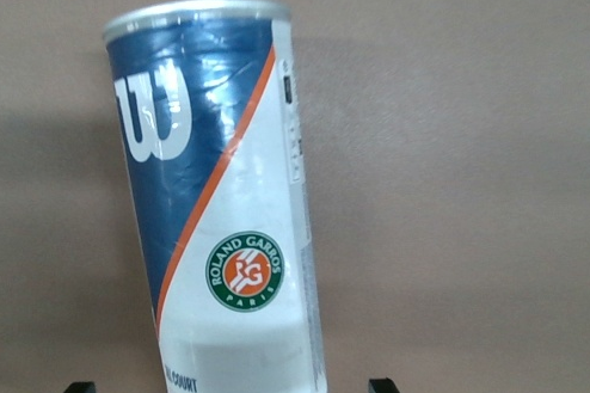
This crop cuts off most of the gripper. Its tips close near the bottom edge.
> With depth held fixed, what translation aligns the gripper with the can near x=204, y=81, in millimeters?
9mm left, 106mm up.
